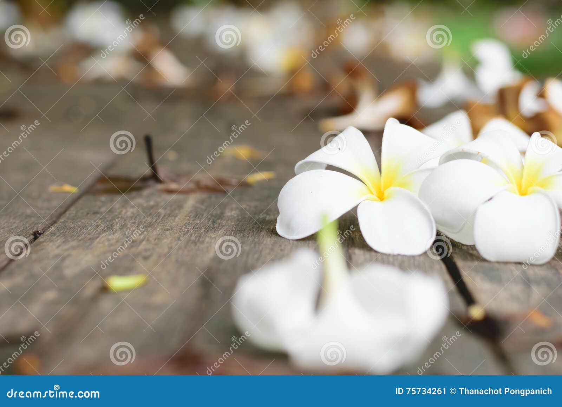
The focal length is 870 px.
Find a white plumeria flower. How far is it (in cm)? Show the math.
Pixel: (341, 312)
Endpoints: (232, 300), (443, 322)
Size in the image = √((443 - 232)² + (322 - 300)²) = 212 px
Actual size ≈ 6.3 cm
Distance = focal length · actual size / size in the image = 870 · 6.3 / 212 = 25.9 cm
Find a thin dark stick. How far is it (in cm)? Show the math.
Pixel: (151, 159)
Endpoints: (146, 134), (157, 182)
Size in the image = √((157 - 146)² + (182 - 134)²) = 49 px
Actual size ≈ 2.3 cm
Distance = focal length · actual size / size in the image = 870 · 2.3 / 49 = 40.8 cm
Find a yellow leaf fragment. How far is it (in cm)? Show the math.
Pixel: (125, 282)
Endpoints: (104, 285), (148, 277)
Size in the image = √((148 - 104)² + (285 - 277)²) = 45 px
Actual size ≈ 1.6 cm
Distance = focal length · actual size / size in the image = 870 · 1.6 / 45 = 30.9 cm
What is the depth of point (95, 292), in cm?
30.0
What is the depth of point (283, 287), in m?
0.262
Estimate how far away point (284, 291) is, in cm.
26.1
